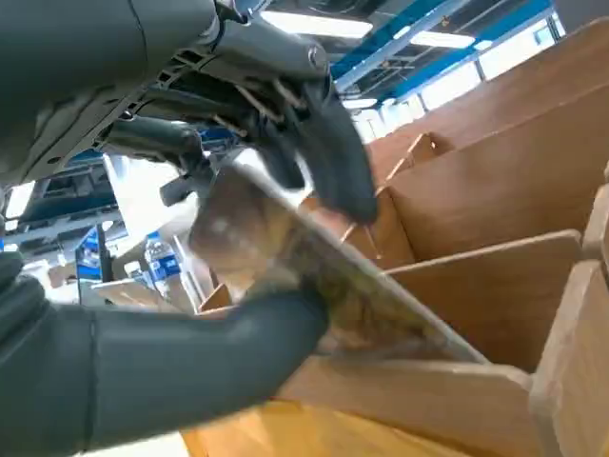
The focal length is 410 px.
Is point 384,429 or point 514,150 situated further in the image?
point 514,150

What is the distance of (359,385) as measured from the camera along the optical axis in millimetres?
98

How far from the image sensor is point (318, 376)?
110mm

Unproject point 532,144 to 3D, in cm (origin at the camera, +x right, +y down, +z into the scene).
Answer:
(8.1, -3.0, 14.5)

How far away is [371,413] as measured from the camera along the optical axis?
0.10 meters

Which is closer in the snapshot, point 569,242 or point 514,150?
point 569,242

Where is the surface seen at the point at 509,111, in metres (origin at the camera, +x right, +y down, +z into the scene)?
(0.095, -0.054, 0.190)

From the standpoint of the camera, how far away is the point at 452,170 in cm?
16.9

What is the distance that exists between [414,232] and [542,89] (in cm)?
8.3

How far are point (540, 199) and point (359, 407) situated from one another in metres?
0.10

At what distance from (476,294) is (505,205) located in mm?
70

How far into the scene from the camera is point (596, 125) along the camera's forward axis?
13.1 cm

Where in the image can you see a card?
[319, 275]

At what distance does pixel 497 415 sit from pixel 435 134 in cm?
17.6

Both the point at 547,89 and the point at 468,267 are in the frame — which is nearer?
the point at 468,267

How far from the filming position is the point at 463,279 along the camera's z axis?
0.336 ft

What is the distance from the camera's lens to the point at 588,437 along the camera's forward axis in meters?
0.06

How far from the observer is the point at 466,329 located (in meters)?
0.11
